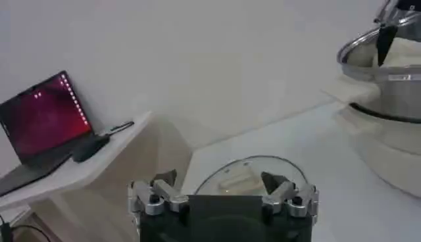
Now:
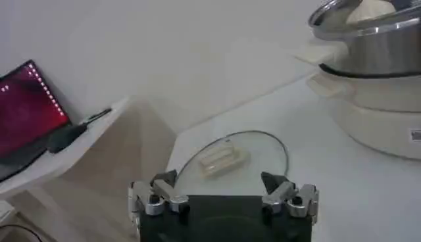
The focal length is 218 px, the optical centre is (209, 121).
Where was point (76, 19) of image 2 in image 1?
[110, 36]
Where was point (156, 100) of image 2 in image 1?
[176, 116]
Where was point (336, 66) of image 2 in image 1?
[365, 104]
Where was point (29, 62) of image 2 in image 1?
[62, 72]
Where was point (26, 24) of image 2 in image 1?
[65, 39]
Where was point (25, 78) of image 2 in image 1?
[57, 87]
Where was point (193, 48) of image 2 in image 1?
[216, 70]
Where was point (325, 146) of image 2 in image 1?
[347, 180]
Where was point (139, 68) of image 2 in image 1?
[163, 85]
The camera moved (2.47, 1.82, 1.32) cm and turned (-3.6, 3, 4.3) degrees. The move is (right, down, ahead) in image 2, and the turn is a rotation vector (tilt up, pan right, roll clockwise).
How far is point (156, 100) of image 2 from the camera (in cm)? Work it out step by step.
Same point in image 1: (176, 116)
Lens distortion: small
With the camera's turn undone = (176, 116) rotated by (3.6, -3, -4.3) degrees = (163, 105)
Parallax in x = 163 - 156 = 7 px, too small to triangulate
Estimated depth ≈ 78.3 cm
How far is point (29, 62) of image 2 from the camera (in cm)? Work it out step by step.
Same point in image 1: (62, 72)
Lens distortion: small
With the camera's turn undone = (62, 72) rotated by (3.6, -3, -4.3) degrees = (38, 67)
Parallax in x = 38 - 29 = 9 px, too small to triangulate
Estimated depth ≈ 74.8 cm
